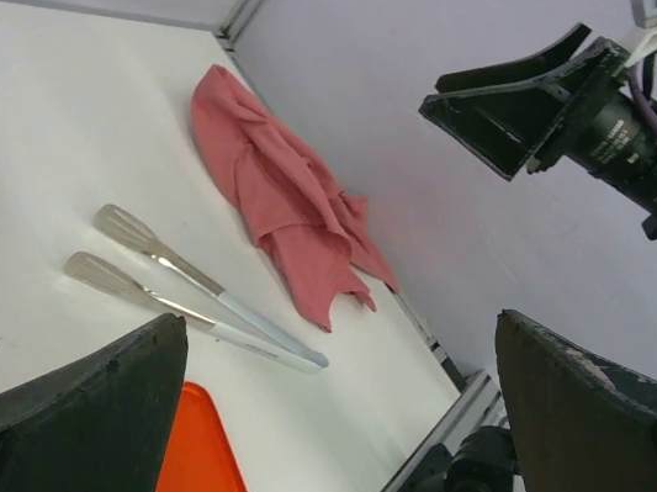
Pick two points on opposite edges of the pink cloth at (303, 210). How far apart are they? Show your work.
Real size ≈ 35.9 cm
Endpoints: (211, 69), (363, 302)
Size in the image = √((363 − 211)² + (302 − 69)²) = 278 px
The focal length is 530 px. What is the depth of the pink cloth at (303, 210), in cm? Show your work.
Distance = focal length × real size ÷ size in the image = 530 × 35.9 ÷ 278 = 68.4 cm
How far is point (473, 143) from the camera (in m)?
0.362
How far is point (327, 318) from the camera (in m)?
0.667
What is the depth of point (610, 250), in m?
0.712
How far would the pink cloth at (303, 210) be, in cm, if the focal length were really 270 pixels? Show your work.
Distance = focal length × real size ÷ size in the image = 270 × 35.9 ÷ 278 = 34.9 cm
